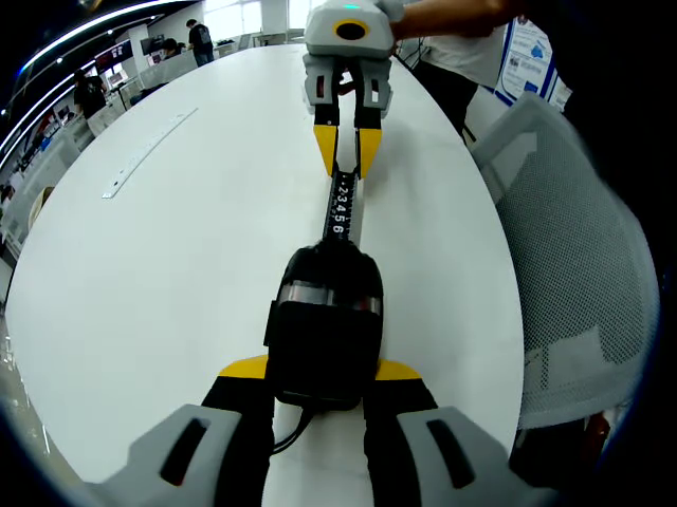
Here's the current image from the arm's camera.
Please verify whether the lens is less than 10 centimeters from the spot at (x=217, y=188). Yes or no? No
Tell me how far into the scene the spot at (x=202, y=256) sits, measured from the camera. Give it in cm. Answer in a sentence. The range from the camera to the spot at (x=202, y=256) is 18.1 centimeters.
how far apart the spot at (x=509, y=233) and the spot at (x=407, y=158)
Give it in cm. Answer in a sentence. In the real scene, the spot at (x=509, y=233) and the spot at (x=407, y=158) are separated by 22.3 centimeters, point to point.
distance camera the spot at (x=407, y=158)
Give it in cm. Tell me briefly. The spot at (x=407, y=158) sits 27.2 centimeters from the camera.
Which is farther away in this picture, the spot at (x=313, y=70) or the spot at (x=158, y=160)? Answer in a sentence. Measured from the camera, the farther of the spot at (x=313, y=70) and the spot at (x=158, y=160) is the spot at (x=158, y=160).
